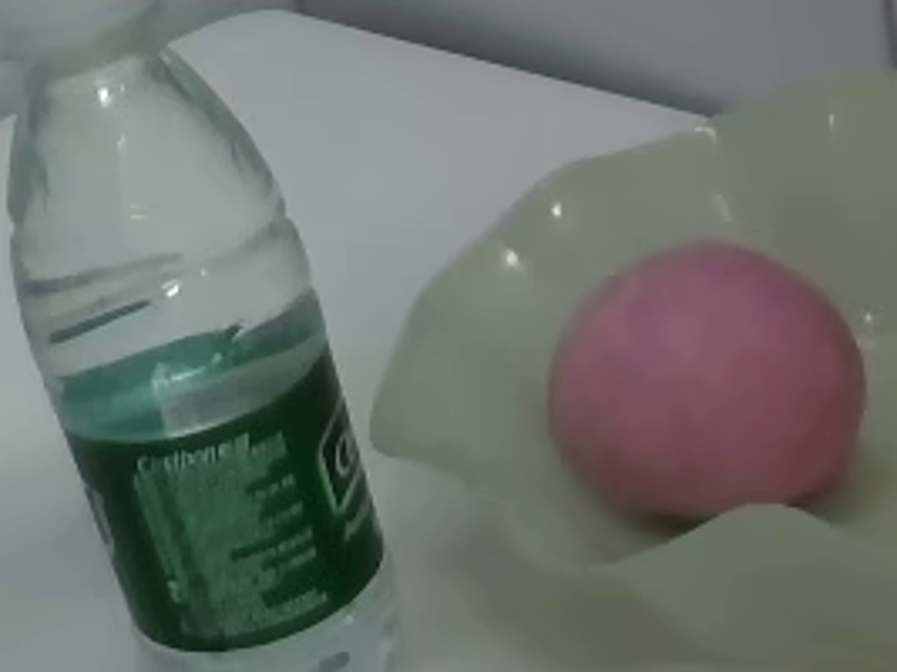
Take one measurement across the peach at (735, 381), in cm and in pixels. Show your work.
Real size ≈ 6.5 cm
Edges: (552, 381), (861, 381)
Size in the image = 861 - 552 = 309 px
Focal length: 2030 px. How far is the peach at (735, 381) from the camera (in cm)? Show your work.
Distance = focal length · real size / size in the image = 2030 · 6.5 / 309 = 42.7 cm
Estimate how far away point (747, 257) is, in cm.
44.6
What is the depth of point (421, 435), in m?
0.443
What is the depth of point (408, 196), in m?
0.678
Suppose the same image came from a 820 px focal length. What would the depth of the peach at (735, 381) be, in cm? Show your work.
Distance = focal length · real size / size in the image = 820 · 6.5 / 309 = 17.2 cm
